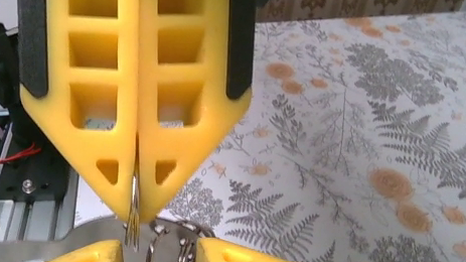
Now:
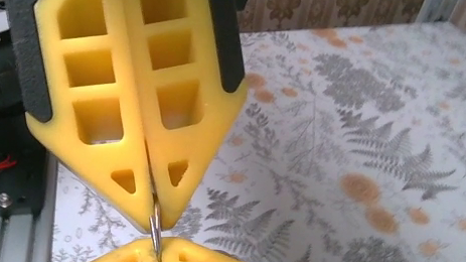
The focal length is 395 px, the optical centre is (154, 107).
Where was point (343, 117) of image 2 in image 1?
[375, 110]
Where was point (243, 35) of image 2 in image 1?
[271, 25]
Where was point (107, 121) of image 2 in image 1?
[102, 108]
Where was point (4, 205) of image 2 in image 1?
[28, 190]
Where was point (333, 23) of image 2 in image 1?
[369, 12]
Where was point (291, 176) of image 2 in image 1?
[317, 170]
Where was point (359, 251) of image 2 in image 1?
[387, 250]
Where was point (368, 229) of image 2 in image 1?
[398, 227]
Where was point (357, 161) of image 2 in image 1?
[389, 156]
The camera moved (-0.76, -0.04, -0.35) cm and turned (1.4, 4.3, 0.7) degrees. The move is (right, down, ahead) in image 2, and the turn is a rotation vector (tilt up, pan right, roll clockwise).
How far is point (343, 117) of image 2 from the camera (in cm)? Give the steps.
In image 1: (375, 110)
Lens distortion: small
With the camera's turn undone = (375, 110) rotated by (-1.4, -4.3, -0.7) degrees = (338, 117)
Shift in x = 338 − 343 = -5 px, too small to triangulate
Depth by eye ≈ 51.0 cm
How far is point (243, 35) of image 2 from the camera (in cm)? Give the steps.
In image 1: (271, 25)
Lens distortion: small
With the camera's turn undone = (271, 25) rotated by (-1.4, -4.3, -0.7) degrees = (238, 35)
Shift in x = 238 − 243 = -5 px, too small to triangulate
Depth by eye ≈ 68.7 cm
